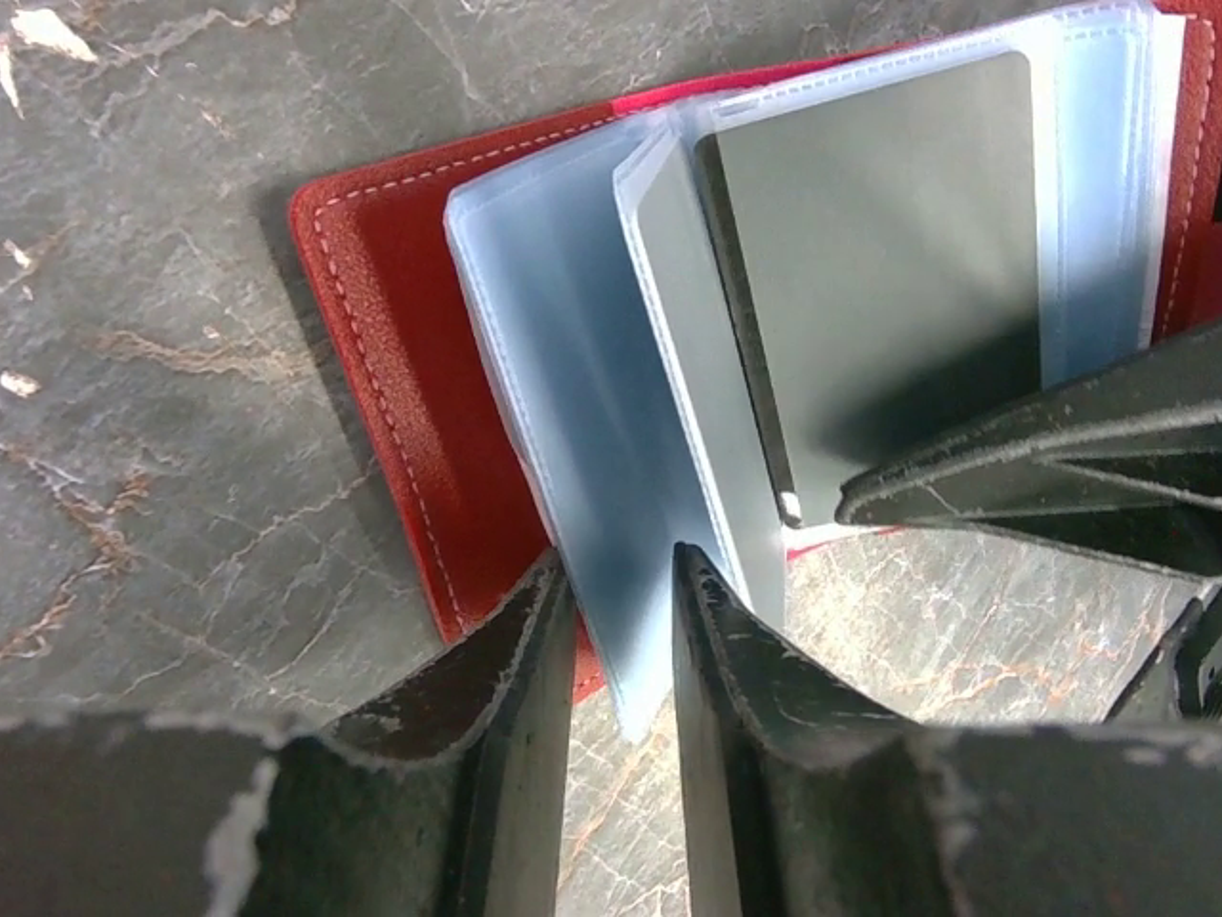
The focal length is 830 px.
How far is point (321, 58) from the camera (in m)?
0.114
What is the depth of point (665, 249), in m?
0.118
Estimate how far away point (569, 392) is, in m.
0.122
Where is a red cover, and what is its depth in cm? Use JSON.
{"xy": [367, 214], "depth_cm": 12.0}
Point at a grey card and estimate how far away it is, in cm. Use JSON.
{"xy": [869, 186], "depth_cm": 13.5}
